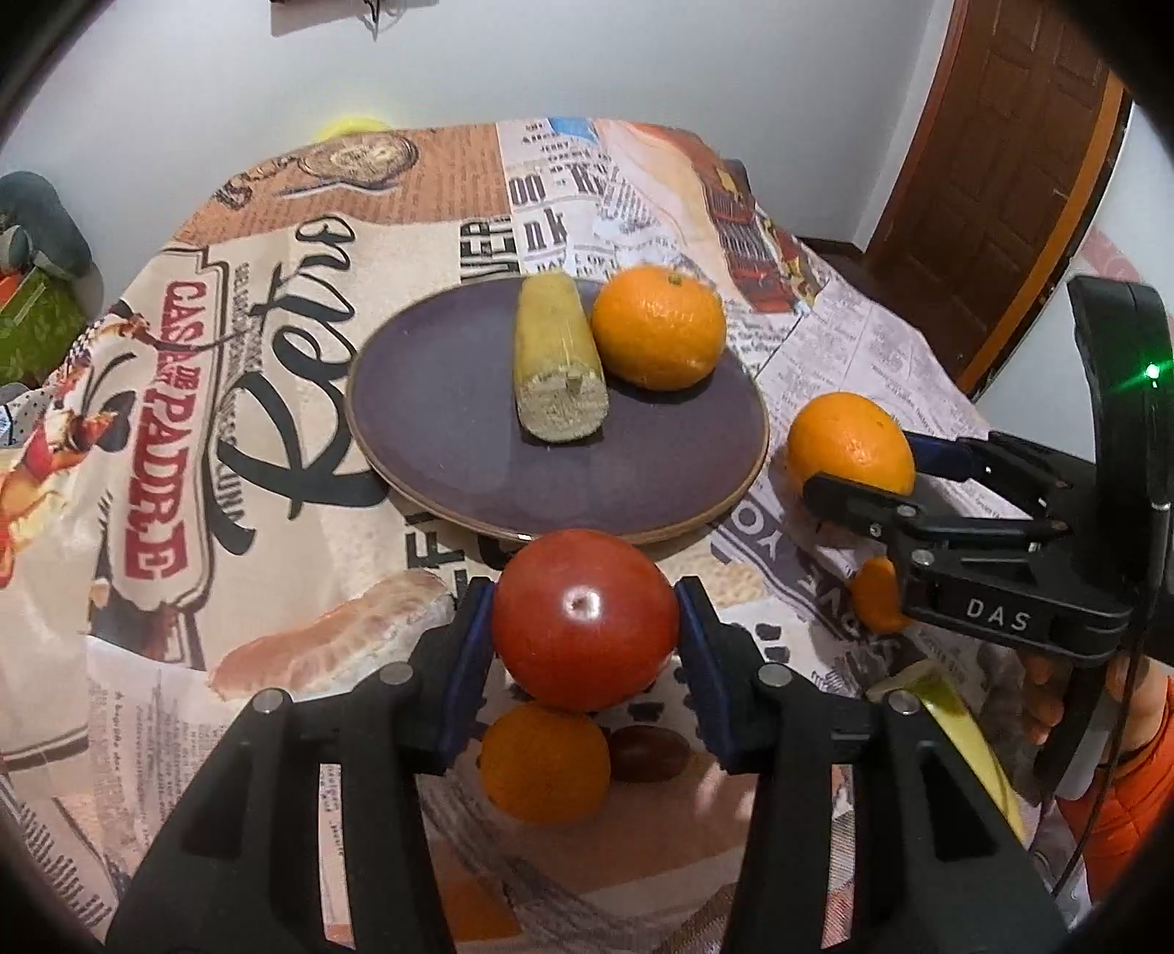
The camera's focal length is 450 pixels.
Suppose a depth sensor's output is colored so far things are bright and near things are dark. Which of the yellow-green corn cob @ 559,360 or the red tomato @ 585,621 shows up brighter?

The yellow-green corn cob

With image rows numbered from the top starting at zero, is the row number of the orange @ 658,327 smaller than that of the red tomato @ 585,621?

Yes

